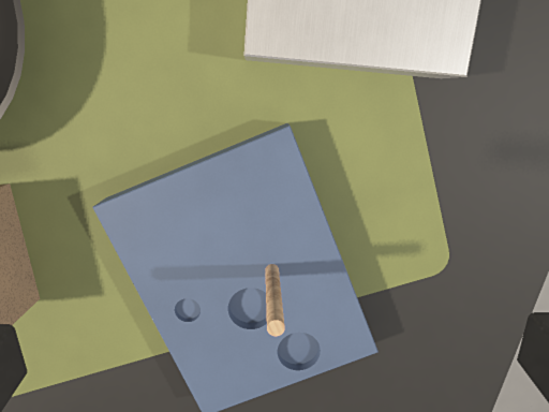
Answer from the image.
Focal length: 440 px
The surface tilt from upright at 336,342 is 90 deg.
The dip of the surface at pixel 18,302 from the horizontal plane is 90 deg.
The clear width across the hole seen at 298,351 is 1.0in.
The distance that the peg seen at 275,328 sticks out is 2.4in.
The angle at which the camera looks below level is 75 deg.
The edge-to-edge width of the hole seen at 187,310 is 0.6in.
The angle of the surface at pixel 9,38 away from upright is 49 deg.
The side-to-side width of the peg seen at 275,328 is 0.3in.
